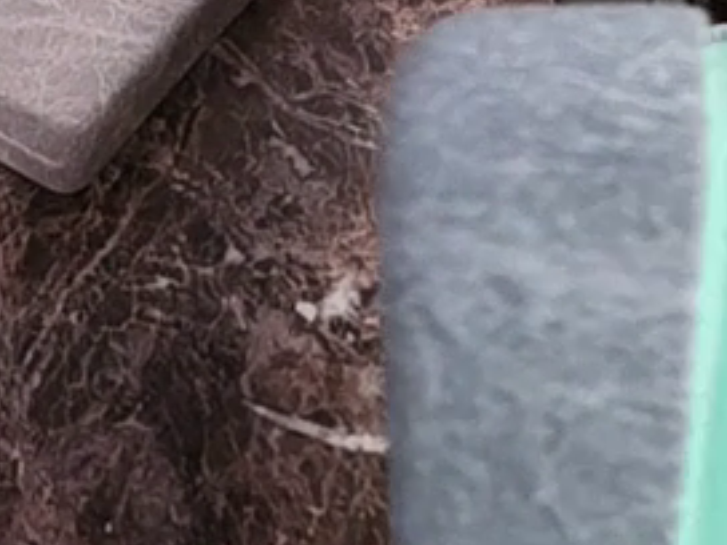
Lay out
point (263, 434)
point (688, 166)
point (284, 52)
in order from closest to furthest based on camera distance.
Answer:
point (688, 166), point (263, 434), point (284, 52)

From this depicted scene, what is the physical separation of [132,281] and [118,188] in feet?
0.094

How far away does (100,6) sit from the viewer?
0.230m

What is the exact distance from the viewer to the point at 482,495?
46 mm

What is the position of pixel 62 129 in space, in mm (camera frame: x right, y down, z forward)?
(-73, -36, 214)

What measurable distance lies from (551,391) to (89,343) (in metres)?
0.196

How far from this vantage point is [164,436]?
218 millimetres

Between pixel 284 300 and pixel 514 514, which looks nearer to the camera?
pixel 514 514

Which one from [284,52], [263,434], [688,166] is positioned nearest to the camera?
[688,166]

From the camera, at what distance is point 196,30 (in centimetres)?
25.0

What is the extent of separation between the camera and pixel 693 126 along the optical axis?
4.1 centimetres

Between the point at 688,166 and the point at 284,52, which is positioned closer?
the point at 688,166

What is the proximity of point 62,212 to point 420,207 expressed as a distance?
21.3cm

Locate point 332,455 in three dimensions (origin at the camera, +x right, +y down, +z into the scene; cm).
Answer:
(-0.8, 4.5, 22.7)

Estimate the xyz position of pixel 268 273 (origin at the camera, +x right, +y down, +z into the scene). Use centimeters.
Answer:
(-2.5, 0.0, 24.6)

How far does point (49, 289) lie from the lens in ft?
0.748

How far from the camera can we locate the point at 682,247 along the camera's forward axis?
41 millimetres

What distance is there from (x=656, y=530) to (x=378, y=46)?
0.264 m

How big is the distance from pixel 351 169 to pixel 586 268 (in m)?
0.228

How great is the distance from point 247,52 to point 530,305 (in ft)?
0.820

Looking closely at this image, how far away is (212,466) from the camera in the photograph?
217 mm

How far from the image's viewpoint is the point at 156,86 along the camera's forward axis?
0.245 m
